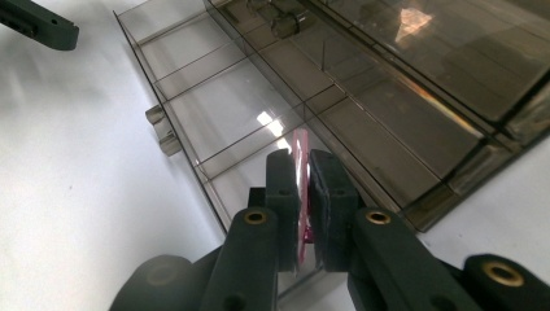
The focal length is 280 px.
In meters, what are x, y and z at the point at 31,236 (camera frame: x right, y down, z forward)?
(-0.133, 0.045, 0.154)

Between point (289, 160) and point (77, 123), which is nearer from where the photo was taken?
point (289, 160)

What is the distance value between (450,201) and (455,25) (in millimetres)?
132

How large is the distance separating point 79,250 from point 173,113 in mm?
94

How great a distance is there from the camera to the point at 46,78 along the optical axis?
0.22m

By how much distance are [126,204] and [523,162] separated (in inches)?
8.24

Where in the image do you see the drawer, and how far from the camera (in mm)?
(227,97), 188 mm

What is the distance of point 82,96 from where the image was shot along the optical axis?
207 mm

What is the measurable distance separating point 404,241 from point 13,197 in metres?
0.21

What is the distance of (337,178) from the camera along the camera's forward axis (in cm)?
8.2

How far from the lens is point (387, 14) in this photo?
20.7cm

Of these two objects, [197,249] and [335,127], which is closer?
[197,249]

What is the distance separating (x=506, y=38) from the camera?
18.0 centimetres

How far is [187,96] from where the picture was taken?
193 millimetres

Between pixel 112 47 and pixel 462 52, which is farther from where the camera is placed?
pixel 112 47

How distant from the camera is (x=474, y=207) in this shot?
13.2 cm

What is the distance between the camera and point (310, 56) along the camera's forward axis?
19.5cm

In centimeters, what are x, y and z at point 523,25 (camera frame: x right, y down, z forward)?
(16.2, -8.5, 18.3)
